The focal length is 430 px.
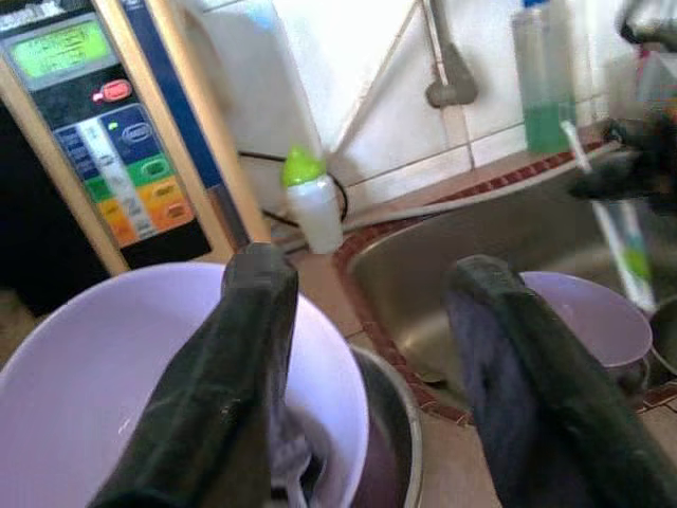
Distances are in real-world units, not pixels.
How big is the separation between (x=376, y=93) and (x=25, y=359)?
451 millimetres

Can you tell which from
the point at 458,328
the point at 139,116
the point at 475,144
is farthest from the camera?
the point at 475,144

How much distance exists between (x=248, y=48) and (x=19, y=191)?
0.899 feet

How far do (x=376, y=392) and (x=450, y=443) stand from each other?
4.2cm

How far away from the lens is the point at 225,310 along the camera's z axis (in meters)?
0.070

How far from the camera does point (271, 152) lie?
1.655ft

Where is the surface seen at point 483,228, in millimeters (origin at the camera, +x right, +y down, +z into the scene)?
(165, -32, 493)

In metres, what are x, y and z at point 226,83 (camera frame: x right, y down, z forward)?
(-0.127, -0.192, 0.472)

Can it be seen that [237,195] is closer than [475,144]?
Yes

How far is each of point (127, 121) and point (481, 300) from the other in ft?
1.068

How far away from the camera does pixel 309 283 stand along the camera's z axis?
405 millimetres

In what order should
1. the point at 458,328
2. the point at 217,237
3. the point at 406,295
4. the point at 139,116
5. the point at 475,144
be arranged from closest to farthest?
1. the point at 458,328
2. the point at 139,116
3. the point at 217,237
4. the point at 406,295
5. the point at 475,144

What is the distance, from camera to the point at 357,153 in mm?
528

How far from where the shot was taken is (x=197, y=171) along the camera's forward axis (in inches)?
13.52

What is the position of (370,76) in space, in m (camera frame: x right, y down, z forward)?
(0.035, -0.213, 0.505)

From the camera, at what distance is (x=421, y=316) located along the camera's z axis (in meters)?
0.489

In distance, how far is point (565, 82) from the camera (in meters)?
0.509

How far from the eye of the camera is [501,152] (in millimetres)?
569

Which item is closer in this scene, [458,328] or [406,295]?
[458,328]

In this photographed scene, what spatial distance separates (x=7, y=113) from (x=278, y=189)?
0.266 m

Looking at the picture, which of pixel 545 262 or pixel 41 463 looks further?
pixel 545 262

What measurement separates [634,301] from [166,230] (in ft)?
1.583

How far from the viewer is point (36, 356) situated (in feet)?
0.554
